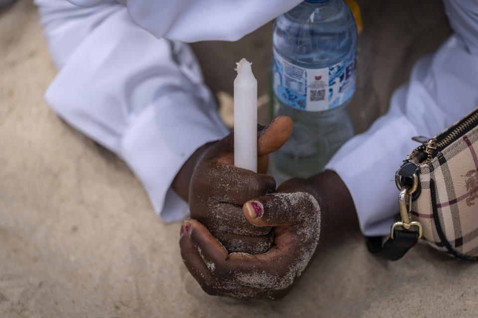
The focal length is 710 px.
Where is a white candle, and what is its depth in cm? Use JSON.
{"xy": [246, 117], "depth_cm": 60.6}
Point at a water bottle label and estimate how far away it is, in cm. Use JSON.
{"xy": [313, 83], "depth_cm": 72.7}
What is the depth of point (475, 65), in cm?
75.9
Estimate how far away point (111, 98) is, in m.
0.81
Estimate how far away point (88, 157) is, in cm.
85.2
